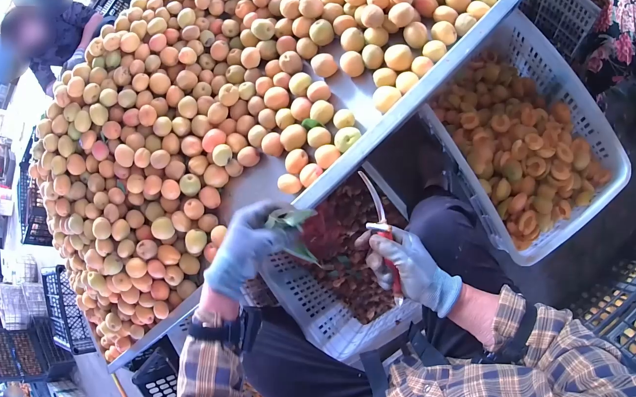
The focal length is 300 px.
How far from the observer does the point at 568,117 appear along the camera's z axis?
20.11 inches

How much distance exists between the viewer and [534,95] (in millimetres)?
613

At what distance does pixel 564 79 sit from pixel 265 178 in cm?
70.2

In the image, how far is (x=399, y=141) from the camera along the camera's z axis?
0.820 meters

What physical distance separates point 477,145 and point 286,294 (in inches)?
21.74

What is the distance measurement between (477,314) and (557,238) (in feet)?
1.027

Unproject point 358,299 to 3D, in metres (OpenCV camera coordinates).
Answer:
(0.121, 0.308, 0.873)

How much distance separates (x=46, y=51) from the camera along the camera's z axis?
2.935 feet

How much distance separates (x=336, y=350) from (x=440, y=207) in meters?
0.469

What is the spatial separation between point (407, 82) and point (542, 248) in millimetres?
425

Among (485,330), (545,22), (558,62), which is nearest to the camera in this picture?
(485,330)

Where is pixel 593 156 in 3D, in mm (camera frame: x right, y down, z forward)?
(651, -66, 485)

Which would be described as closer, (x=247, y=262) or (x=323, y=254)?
(x=247, y=262)

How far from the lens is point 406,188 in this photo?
90.5cm

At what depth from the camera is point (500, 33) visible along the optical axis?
613 millimetres

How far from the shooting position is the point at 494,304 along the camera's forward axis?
1.068 ft

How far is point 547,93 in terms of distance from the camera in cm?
58.0

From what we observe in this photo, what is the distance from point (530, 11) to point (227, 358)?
1.166 m

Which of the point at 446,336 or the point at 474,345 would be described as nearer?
the point at 474,345

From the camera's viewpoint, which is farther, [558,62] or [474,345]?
[558,62]

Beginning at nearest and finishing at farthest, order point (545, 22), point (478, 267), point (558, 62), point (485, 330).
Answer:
point (485, 330) < point (478, 267) < point (558, 62) < point (545, 22)

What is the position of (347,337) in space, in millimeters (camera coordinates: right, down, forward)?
(78, 379, 755)

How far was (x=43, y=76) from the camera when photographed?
940mm
